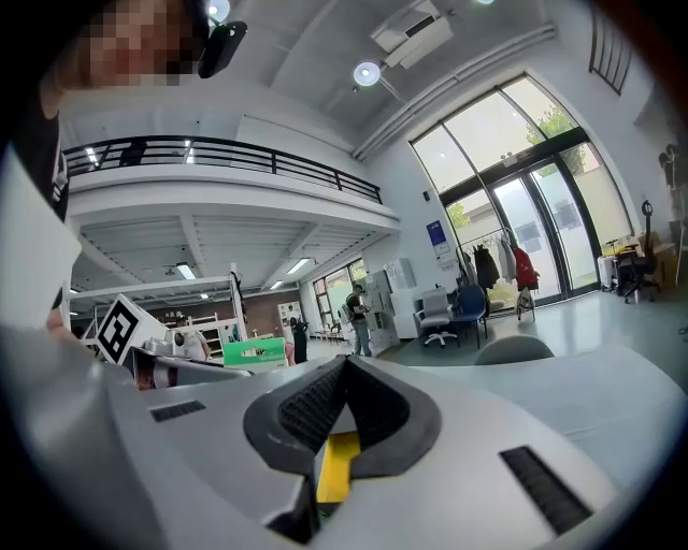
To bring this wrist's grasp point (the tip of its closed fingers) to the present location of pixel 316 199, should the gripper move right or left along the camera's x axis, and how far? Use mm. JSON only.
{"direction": "left", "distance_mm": 449}

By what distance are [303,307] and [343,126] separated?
587.9 centimetres

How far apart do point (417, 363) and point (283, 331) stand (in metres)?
4.78

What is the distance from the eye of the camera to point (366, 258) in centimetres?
436.5

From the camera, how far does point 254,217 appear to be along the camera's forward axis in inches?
90.50

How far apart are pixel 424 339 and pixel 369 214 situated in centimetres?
257.7

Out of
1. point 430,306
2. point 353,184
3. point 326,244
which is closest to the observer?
point 430,306

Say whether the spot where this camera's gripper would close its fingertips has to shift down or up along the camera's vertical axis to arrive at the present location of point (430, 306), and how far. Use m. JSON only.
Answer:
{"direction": "down", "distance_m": 0.468}

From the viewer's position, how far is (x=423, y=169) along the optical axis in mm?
2998

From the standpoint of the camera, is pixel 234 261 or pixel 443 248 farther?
pixel 234 261

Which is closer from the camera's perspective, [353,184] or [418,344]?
[418,344]

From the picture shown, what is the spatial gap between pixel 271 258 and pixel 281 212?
2247mm

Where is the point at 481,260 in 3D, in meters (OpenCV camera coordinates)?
(2.320, -0.284, 2.326)

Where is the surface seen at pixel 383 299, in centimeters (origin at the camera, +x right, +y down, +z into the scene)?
(81.3, 49.7, 353.0)

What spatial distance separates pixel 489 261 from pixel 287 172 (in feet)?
12.60

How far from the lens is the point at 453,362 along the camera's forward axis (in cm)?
165.4

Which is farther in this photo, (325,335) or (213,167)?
(325,335)

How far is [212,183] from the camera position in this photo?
4.714 feet

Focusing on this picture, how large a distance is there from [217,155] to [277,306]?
479.3cm

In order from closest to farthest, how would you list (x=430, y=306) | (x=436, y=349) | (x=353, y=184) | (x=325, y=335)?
(x=436, y=349) → (x=430, y=306) → (x=353, y=184) → (x=325, y=335)

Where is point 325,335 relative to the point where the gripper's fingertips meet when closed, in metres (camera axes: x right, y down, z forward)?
(-0.689, 1.861, 4.955)

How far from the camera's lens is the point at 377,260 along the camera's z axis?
4098 mm

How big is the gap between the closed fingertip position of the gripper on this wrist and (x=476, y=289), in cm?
272.3

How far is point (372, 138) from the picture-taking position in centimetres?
328.8

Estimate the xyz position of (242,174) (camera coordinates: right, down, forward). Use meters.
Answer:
(-1.280, -1.260, 1.596)

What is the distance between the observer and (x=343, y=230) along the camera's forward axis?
347.0 centimetres

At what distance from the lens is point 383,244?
3.92m
